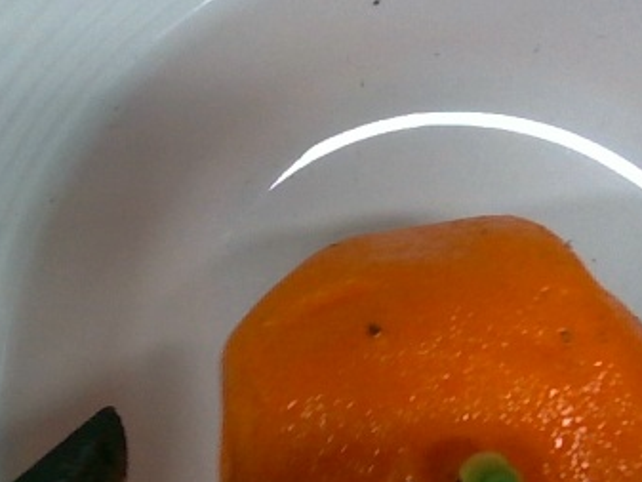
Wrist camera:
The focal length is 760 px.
please estimate depth for point <532, 429>
Answer in cm. Return JSON. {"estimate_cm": 8.8}
Is point <444, 128> nearer the camera than point <515, 277>, or is it the reverse? Return JSON. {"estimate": "point <515, 277>"}
what is distance of point <54, 160> to the camera
Answer in cm. Return JSON. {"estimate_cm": 12.8}
Based on this photo, what's the distance between point <637, 368> and point <444, 128>? Answer in cm. Return JSON. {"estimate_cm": 7.3}
What's the depth to point <349, 267>? Answer in cm. Return JSON. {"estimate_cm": 10.1}
distance camera point <637, 368>
Answer in cm. Return JSON. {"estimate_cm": 9.2}
